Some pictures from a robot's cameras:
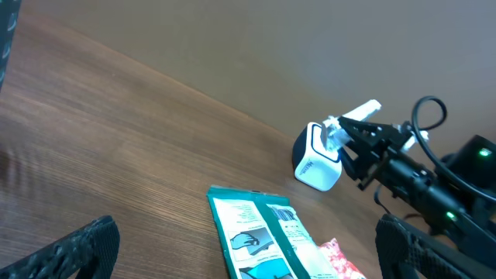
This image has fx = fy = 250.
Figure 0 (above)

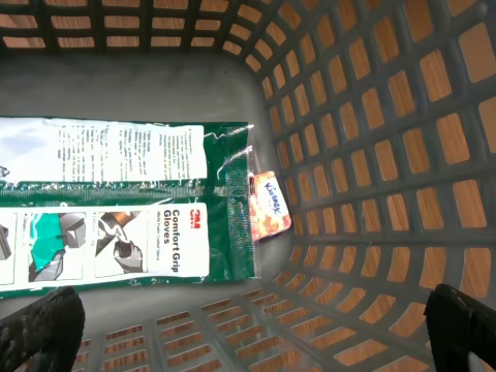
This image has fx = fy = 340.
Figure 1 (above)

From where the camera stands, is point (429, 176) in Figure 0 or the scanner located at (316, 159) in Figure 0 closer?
point (429, 176) in Figure 0
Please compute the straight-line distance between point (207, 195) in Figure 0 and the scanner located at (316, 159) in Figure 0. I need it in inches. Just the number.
9.4
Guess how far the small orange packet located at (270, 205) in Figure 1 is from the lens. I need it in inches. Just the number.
11.6
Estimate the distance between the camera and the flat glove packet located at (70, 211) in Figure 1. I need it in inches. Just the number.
10.2
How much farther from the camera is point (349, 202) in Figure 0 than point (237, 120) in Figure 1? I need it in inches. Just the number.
9.1
